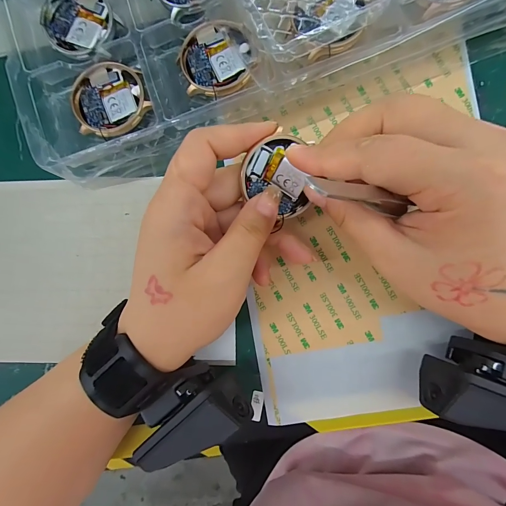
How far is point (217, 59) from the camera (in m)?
0.176
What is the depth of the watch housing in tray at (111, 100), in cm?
18.7
